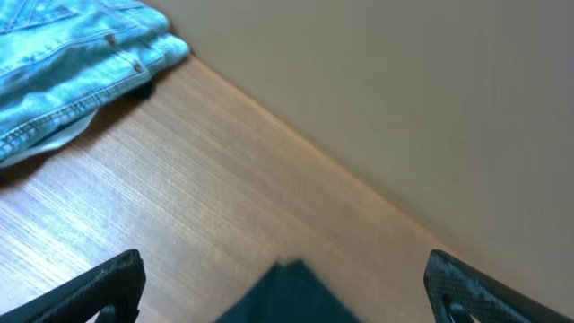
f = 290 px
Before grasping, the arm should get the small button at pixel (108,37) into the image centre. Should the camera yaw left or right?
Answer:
left
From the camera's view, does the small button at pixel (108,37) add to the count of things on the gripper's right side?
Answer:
no
